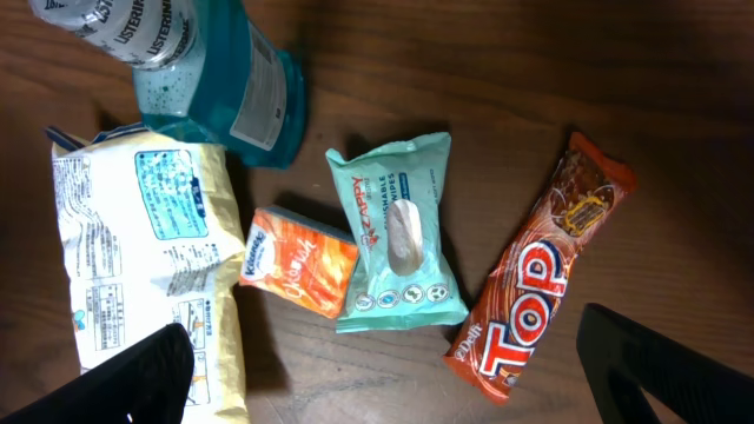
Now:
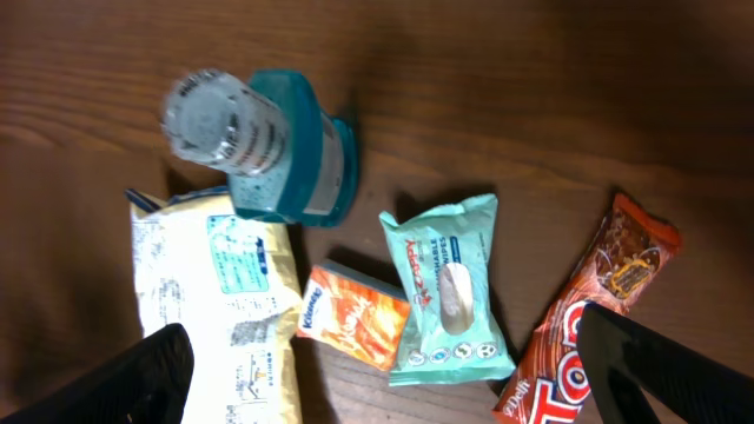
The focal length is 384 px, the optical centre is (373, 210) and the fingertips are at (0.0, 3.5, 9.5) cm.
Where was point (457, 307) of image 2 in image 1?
[408, 250]
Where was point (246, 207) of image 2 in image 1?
[154, 112]
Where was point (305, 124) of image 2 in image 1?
[222, 20]
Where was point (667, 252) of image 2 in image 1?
[621, 190]
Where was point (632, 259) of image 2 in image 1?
[586, 196]
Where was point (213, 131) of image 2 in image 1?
out of view
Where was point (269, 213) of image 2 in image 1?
[180, 120]
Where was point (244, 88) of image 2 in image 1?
out of view
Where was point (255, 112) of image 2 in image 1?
out of view
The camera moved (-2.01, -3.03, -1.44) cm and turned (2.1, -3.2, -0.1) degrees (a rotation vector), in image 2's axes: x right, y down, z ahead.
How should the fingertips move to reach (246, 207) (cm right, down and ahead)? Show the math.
Same point in image 1: (154, 112)
Lens distortion: small
With the camera's turn undone = (154, 112) rotated by (-2.1, 3.2, 0.1) degrees = (183, 129)
Shift in y = 129 - 207 = -78 px
Pixels from centre = 129 - 210 = -81 px
Depth = (focal length * move down - pixels from centre * move ahead) / shift = (384 * (-3.03) - (-81) * (-1.44)) / (-78) = (-1163.52 - 116.64) / (-78) = -1280.16 / (-78) = 16.4 cm
Right of the camera = (x - centre x) * depth / focal length = (246 - 373) * 16.4 / 384 = -5.4 cm
Down from the camera = (y - centre y) * depth / focal length = (207 - 210) * 16.4 / 384 = -0.1 cm
Offset = (right, down, depth) - fingertips = (-5.4, -0.1, 16.4) - (0.0, 3.5, 9.5) = (-5.4, -3.6, 6.9) cm
Would the fingertips close on that exact spot? no
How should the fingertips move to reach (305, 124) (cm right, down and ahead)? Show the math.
Same point in image 1: (222, 20)
Lens distortion: small
With the camera's turn undone = (222, 20) rotated by (-2.1, 3.2, 0.1) degrees = (249, 41)
Shift in y = 41 - 124 = -83 px
Pixels from centre = 41 - 210 = -169 px
Depth = (focal length * move down - pixels from centre * move ahead) / shift = (384 * (-3.03) - (-169) * (-1.44)) / (-83) = (-1163.52 - 243.36) / (-83) = -1406.88 / (-83) = 17.0 cm
Right of the camera = (x - centre x) * depth / focal length = (305 - 373) * 17.0 / 384 = -3.0 cm
Down from the camera = (y - centre y) * depth / focal length = (124 - 210) * 17.0 / 384 = -3.8 cm
Offset = (right, down, depth) - fingertips = (-3.0, -3.8, 17.0) - (0.0, 3.5, 9.5) = (-3.0, -7.3, 7.5) cm
Would the fingertips close on that exact spot? no
